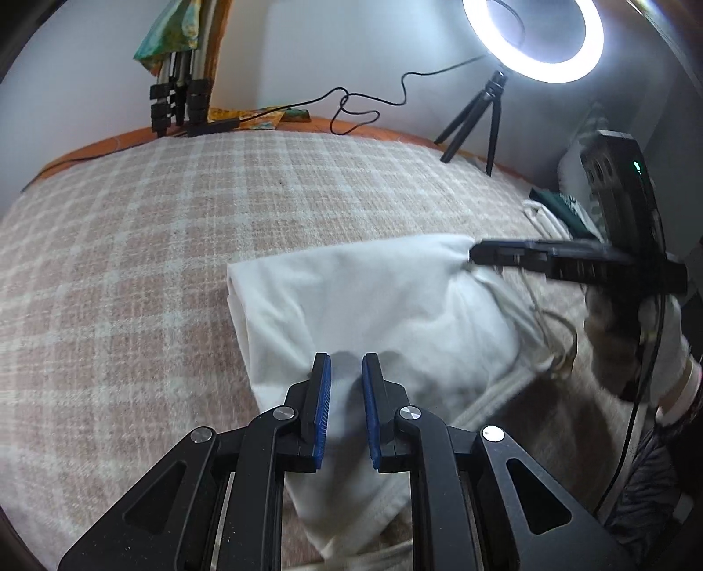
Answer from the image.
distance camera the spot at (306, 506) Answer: 3.3 in
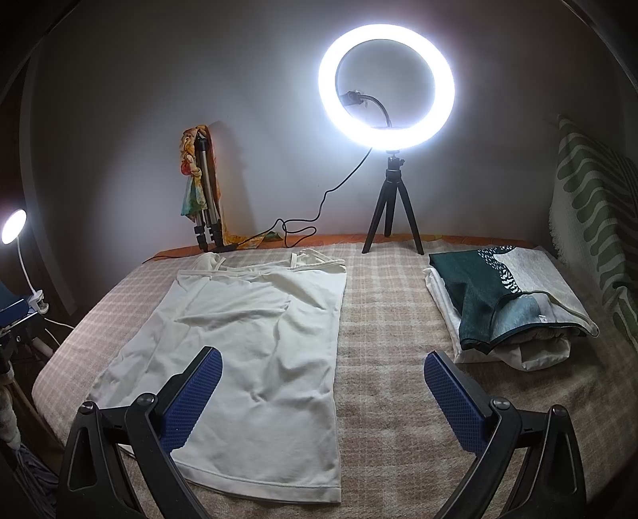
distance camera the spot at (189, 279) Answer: 18.2 in
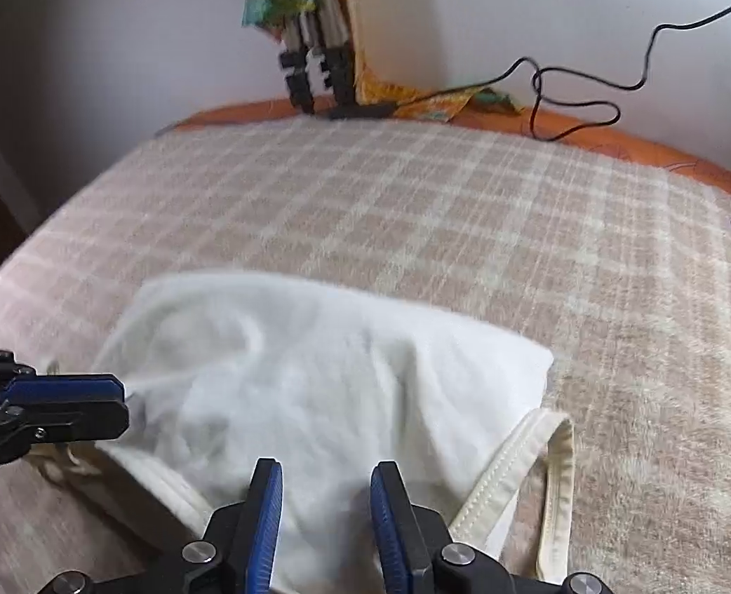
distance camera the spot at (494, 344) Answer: 6.3 in
